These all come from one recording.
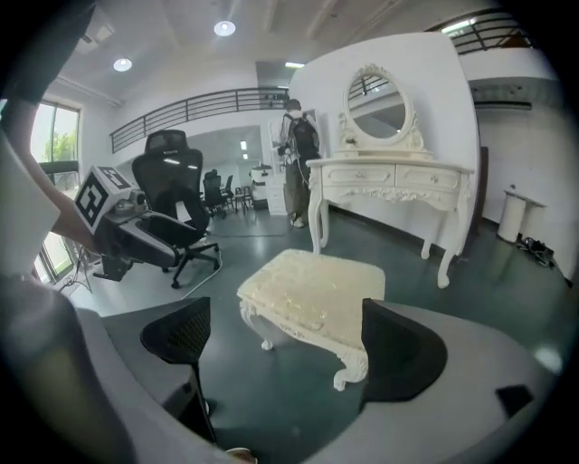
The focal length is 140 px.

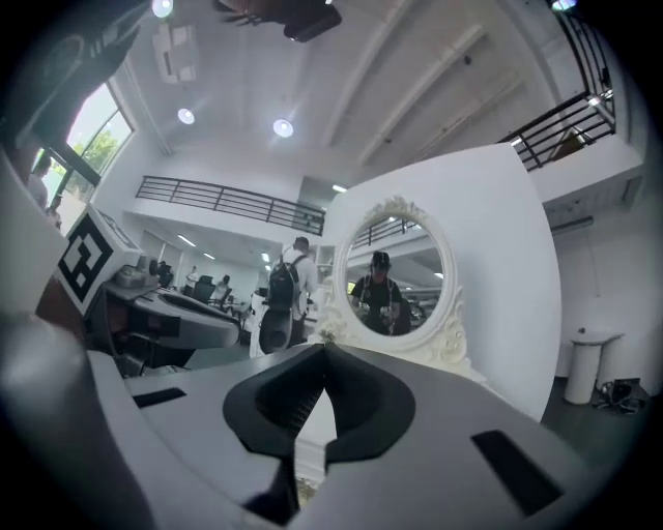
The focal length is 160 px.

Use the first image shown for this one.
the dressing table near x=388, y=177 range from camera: 0.6 m
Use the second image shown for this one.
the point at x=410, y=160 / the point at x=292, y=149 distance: 3.9 m
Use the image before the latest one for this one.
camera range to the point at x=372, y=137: 0.8 m
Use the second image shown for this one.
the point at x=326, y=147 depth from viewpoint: 4.5 m
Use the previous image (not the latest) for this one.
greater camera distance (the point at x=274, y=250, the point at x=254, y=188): the point at x=254, y=188
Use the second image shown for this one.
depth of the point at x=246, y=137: 3.8 m
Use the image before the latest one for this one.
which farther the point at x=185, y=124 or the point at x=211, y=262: the point at x=185, y=124
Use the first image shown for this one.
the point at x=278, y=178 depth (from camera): 2.4 m
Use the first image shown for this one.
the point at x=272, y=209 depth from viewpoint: 2.6 m
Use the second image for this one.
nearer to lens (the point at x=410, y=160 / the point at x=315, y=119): the point at x=315, y=119
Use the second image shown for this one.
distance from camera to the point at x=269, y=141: 4.0 m
